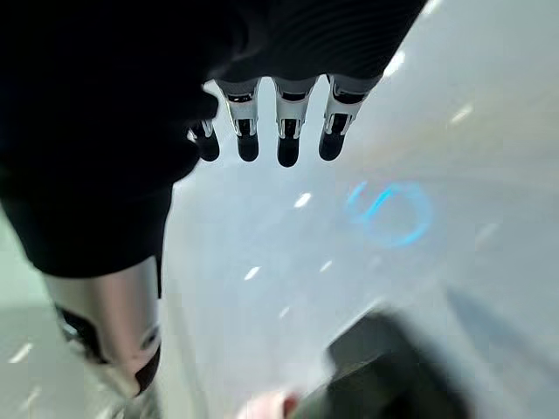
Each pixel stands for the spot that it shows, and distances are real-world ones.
The spot at column 411, row 312 lies at a distance from the spot at column 527, row 272 of about 5.8 cm.
The spot at column 149, row 268 lies at a distance from the spot at column 187, row 130 of about 3.1 cm.
The spot at column 518, row 25 lies at a distance from the spot at column 70, row 290 of about 20.9 cm.
Looking through the camera, the spot at column 527, row 272 is about 12.2 cm away.
From the lens, the spot at column 528, row 218 is about 12.3 cm away.
Relative to the camera, the spot at column 411, row 312 is deeper than the spot at column 149, row 268 by 9.9 cm.
In camera coordinates, the spot at column 70, row 290 has a depth of 5.3 cm.
The z-distance from the camera to the spot at column 518, row 25 is 13.1 cm.
